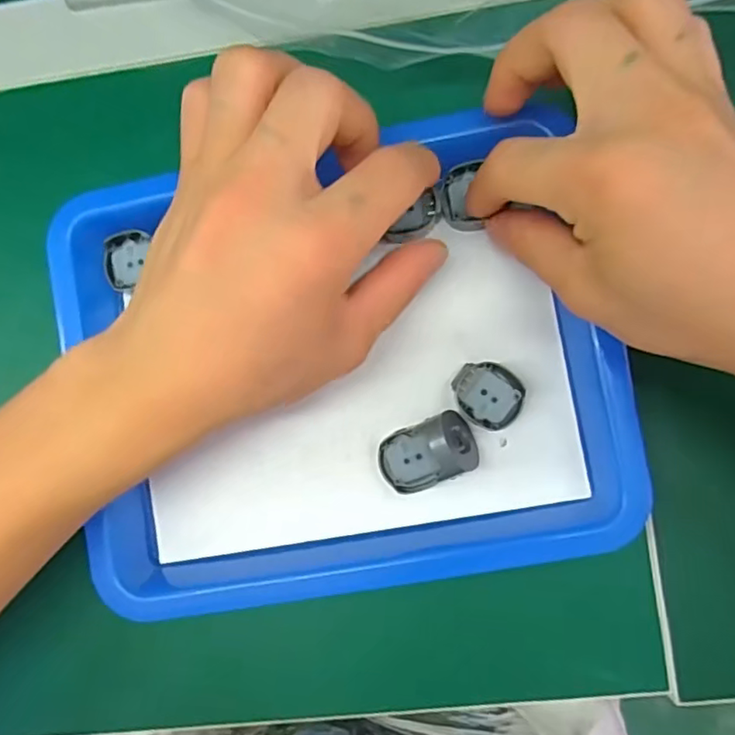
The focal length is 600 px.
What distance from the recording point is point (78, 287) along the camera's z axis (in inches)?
9.65

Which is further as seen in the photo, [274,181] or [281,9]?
[281,9]

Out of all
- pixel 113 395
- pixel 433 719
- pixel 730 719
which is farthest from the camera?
pixel 730 719

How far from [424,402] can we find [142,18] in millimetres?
212

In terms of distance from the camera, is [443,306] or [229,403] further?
[443,306]

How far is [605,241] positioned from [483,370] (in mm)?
81

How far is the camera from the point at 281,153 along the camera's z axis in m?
0.175

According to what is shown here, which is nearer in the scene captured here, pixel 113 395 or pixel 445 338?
pixel 113 395

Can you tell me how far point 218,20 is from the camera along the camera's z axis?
10.18 inches

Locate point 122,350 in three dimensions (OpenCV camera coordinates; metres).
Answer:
(-0.080, -0.005, 0.196)

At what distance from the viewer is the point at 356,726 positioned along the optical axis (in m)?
0.282

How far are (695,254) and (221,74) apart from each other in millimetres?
146

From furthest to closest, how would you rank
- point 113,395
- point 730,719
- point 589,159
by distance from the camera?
point 730,719, point 113,395, point 589,159

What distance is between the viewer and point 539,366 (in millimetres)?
247

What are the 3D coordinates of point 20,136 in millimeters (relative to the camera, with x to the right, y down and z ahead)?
(-162, -108, 279)

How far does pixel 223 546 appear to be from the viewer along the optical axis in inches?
10.08

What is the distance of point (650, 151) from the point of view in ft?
0.538

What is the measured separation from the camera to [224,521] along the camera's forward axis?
257mm

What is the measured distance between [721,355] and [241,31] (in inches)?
8.99

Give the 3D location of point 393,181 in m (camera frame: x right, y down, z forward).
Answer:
(0.008, -0.057, 0.185)

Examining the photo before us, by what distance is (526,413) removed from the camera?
0.812ft

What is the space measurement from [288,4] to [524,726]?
0.363 metres
